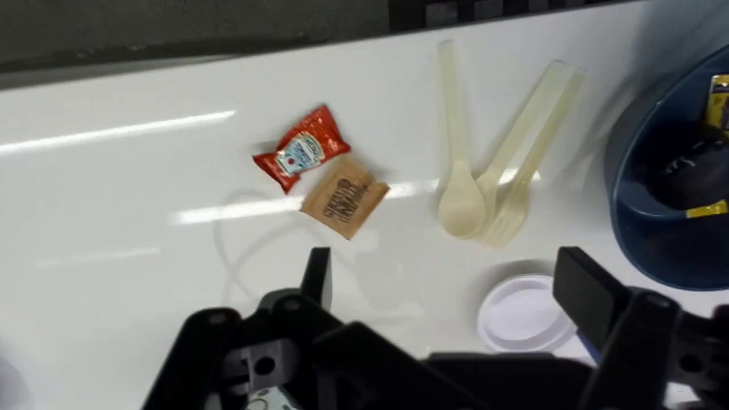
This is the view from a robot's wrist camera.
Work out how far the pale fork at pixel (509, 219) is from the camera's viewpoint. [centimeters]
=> About 33.7 centimetres
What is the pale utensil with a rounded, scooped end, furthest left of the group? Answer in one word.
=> Spoon
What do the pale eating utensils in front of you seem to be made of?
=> They look like they're made of a light plastic or a plant-based material like it.
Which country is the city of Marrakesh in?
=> Morocco
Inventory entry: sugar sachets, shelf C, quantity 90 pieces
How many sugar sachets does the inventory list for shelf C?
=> The inventory lists 90 pieces.
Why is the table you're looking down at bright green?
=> It's white, not green.
